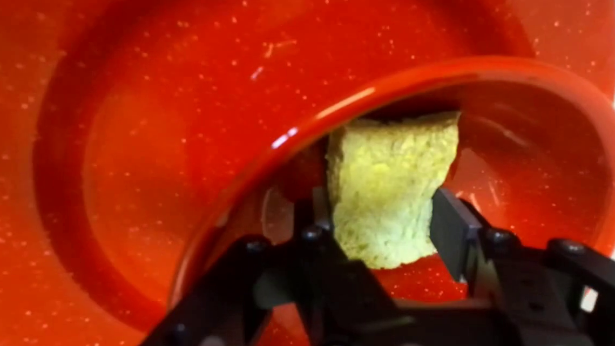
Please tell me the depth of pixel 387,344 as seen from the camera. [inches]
3.0 in

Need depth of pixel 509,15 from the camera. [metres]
0.143 m

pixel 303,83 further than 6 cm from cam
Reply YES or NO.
YES

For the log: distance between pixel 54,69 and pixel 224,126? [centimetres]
5.6 cm

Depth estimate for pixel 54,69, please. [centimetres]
11.5 cm

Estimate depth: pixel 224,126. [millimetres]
149 mm

